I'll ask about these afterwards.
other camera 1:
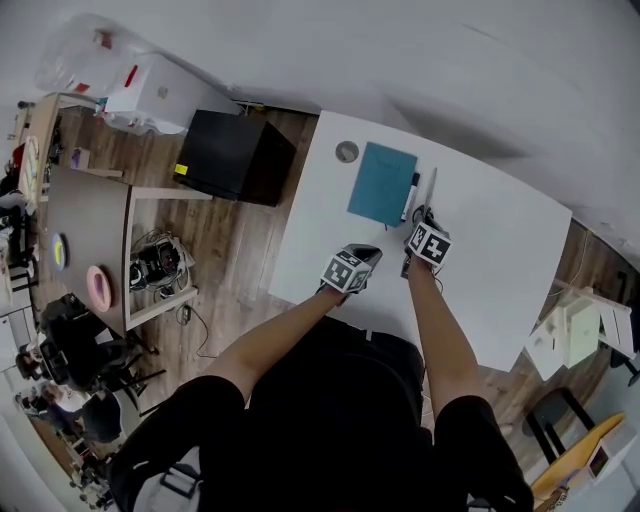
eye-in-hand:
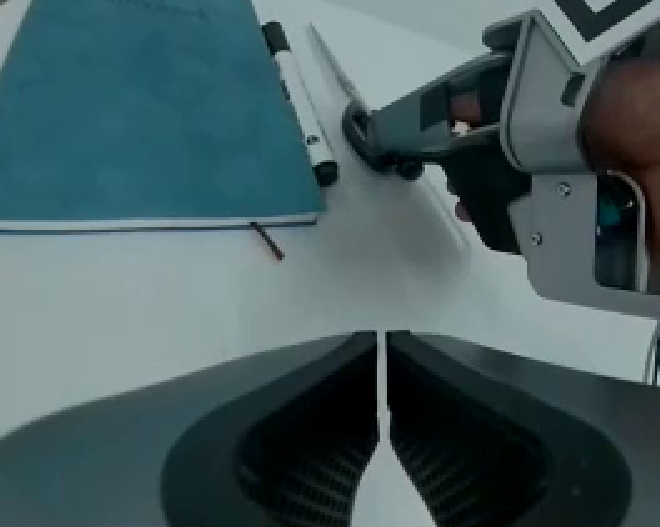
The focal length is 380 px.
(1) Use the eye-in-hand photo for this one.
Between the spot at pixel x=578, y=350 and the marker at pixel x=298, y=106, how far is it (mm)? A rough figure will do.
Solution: 246
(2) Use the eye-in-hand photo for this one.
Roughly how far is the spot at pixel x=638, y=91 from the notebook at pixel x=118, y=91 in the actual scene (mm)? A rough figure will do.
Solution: 219
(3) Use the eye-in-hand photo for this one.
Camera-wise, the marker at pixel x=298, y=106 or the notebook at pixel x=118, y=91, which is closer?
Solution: notebook
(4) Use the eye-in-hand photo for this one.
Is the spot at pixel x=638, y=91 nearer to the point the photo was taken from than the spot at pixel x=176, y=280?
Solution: yes
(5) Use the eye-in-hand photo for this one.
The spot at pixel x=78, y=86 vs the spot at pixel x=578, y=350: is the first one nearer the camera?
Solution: yes
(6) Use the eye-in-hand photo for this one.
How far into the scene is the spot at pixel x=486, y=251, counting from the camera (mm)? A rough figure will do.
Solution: 243
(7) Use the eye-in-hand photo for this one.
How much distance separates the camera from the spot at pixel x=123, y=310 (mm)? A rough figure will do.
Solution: 134
